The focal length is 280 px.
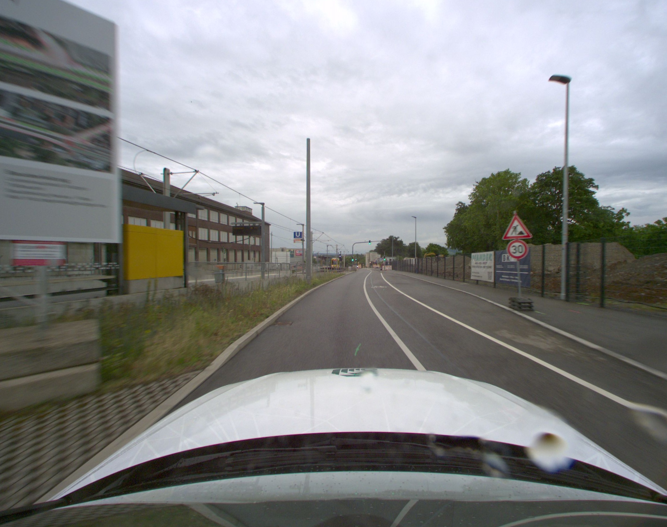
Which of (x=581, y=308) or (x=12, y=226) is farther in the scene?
(x=581, y=308)

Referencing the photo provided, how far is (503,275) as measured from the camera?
13975 millimetres

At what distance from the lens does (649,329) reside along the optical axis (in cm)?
505

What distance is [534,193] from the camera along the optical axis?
2200 inches

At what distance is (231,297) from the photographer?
32.3ft

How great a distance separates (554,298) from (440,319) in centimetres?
615

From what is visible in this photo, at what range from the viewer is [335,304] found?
10.7 meters

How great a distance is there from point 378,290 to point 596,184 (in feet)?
224

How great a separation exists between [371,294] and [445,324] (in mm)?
6812

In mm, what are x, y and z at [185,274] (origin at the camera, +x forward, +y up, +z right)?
(10325, -409, -5256)

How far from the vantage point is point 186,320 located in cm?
675

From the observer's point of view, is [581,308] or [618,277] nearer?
[581,308]

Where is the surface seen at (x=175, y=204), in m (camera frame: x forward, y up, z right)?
(9.85, 1.98, -5.35)

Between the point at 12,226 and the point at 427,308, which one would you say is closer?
the point at 12,226

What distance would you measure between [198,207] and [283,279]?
324 inches

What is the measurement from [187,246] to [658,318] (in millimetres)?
13596

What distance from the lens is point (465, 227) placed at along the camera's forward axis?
7189cm

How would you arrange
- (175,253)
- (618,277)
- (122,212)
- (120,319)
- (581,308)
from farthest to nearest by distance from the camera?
1. (618,277)
2. (175,253)
3. (581,308)
4. (120,319)
5. (122,212)

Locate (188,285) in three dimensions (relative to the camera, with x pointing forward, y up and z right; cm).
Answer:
(1039, -80, -520)

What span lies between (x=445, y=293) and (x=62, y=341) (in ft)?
43.8

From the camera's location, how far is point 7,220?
350cm

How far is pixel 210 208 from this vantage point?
2595 inches

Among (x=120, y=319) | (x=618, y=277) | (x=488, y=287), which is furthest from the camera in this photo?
(x=618, y=277)
